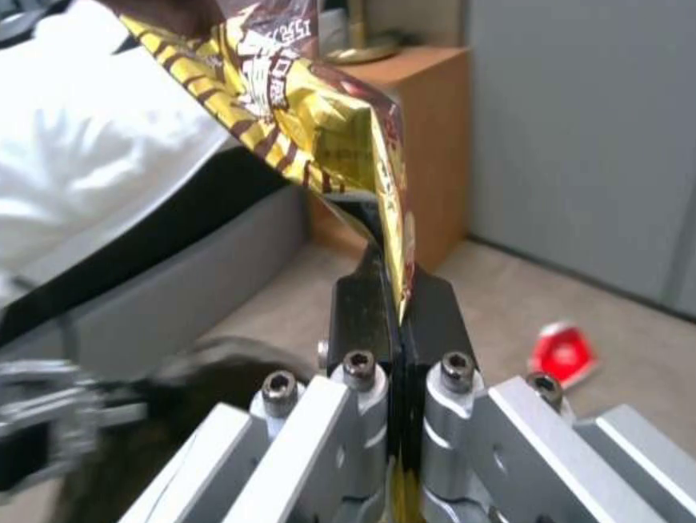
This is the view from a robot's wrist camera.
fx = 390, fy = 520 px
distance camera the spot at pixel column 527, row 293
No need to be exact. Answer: I'd say 111 centimeters.
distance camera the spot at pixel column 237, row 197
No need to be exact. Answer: I'd say 116 centimeters.
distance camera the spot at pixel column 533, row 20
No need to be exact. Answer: I'd say 99 centimeters.
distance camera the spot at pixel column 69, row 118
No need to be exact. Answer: I'd say 86 centimeters.
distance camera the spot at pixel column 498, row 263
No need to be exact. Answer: I'd say 123 centimeters.
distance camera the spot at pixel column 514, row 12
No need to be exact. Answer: I'd say 101 centimeters.
